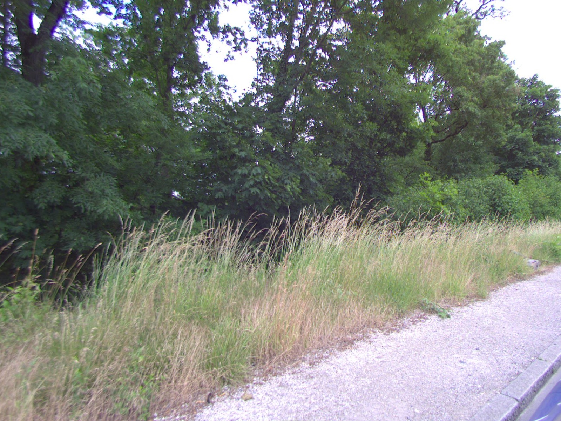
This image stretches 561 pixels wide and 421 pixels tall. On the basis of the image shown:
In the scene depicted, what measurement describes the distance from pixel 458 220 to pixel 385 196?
2.73m

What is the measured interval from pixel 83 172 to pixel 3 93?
1.69m

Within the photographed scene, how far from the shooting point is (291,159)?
31.7ft

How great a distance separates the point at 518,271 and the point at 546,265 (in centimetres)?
165

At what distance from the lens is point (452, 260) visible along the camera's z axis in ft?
18.2

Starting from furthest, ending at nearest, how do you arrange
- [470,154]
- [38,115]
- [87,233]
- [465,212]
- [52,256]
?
1. [470,154]
2. [465,212]
3. [52,256]
4. [87,233]
5. [38,115]

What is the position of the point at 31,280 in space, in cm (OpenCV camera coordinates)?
(-544, 148, 782)

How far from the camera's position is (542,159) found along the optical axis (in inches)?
862

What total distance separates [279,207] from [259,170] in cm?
260

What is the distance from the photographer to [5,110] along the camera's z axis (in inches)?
191

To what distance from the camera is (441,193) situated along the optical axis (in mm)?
9131

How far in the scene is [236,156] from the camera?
346 inches

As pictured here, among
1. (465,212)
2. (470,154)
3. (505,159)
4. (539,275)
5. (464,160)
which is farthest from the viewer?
(505,159)

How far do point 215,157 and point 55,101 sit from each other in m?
4.46

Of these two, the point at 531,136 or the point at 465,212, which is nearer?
the point at 465,212

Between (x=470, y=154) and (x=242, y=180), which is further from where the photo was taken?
(x=470, y=154)

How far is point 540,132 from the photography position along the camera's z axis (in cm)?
2329

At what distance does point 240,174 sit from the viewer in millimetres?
8385

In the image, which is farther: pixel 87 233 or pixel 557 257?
pixel 557 257

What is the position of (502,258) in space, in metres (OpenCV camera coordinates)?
(4.53, 0.94, 6.95)

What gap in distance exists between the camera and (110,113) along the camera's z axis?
22.6 feet

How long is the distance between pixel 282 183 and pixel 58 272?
534 centimetres

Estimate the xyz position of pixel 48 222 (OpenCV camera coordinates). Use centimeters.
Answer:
(-449, 23, 694)
